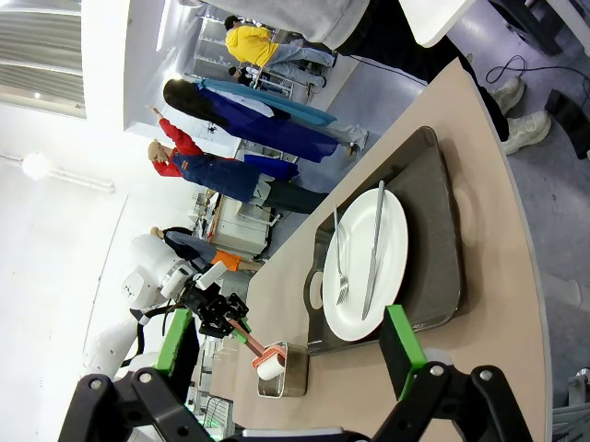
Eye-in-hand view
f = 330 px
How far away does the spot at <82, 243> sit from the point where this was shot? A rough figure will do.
16 feet

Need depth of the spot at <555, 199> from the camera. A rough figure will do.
3 feet

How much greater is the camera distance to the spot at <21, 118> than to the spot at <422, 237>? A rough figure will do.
11 feet

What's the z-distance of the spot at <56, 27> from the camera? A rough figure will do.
9 feet

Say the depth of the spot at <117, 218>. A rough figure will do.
18 feet

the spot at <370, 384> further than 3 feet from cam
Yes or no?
no

